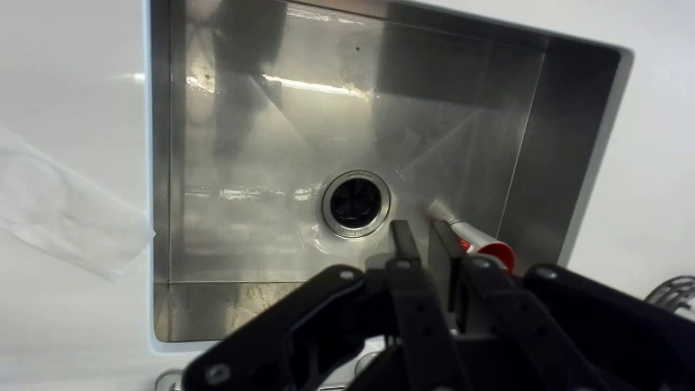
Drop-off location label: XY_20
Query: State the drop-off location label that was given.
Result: The drop-off location label is XY_20.
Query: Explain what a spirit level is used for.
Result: A spirit level is used to check whether a surface is perfectly horizontal or vertical.
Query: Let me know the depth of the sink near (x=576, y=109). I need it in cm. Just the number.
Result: 60.3
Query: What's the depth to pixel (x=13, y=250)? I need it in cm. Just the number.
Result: 37.9
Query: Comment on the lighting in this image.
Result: The lighting is bright, with shiny reflections on the metal and some darker shadows.
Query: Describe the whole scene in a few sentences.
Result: A rectangular stainless steel sink with a round drain is set into a white surface, seen from above. A red and white object lies in the sink, partly behind the black gripper at the bottom of the view. A thin, pale sheet rests on the white surface to the left.
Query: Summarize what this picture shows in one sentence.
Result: A black gripper reaches over a metal sink that has a red and white object lying inside it.
